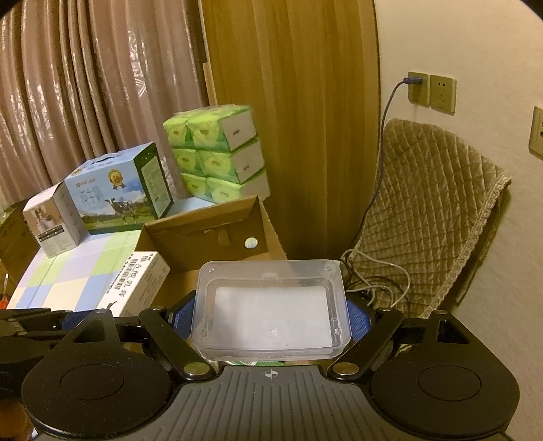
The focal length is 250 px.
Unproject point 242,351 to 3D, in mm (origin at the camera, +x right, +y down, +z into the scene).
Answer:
(-13, 51, 104)

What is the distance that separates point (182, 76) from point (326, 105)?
0.980 m

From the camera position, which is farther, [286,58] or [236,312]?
[286,58]

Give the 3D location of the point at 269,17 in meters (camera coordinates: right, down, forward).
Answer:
(-0.003, -0.568, 0.481)

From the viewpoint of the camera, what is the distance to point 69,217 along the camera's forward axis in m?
0.586

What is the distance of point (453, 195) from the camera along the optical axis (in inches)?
17.38

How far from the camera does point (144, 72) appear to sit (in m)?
1.062

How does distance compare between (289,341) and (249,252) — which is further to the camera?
(249,252)

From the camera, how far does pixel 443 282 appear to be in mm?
488

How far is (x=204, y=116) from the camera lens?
1.673 ft

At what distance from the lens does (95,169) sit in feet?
1.723

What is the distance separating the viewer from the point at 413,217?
59.2 centimetres

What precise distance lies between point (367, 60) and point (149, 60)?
1159mm

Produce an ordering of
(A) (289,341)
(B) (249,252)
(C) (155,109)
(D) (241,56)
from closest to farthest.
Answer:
(A) (289,341) → (B) (249,252) → (D) (241,56) → (C) (155,109)

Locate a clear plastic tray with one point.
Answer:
(272,305)

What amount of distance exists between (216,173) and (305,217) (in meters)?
0.382

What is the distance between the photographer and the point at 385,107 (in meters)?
0.672

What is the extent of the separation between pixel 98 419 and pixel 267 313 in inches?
3.60
